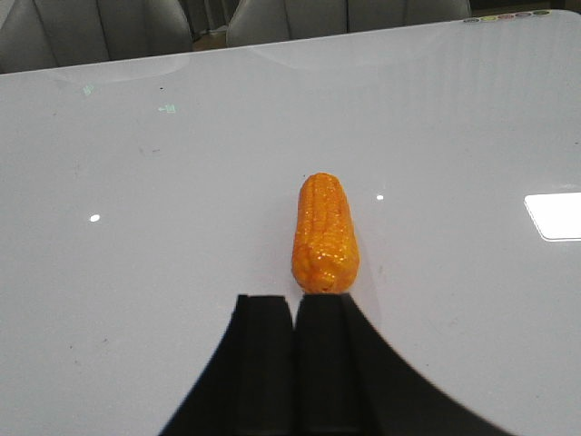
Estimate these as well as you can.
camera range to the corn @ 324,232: 30.4 centimeters
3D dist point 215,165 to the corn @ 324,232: 21.9 centimeters
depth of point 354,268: 29.4 centimeters
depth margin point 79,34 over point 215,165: 61.6 centimeters
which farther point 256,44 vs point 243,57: point 256,44
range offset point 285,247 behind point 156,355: 6.7 centimeters
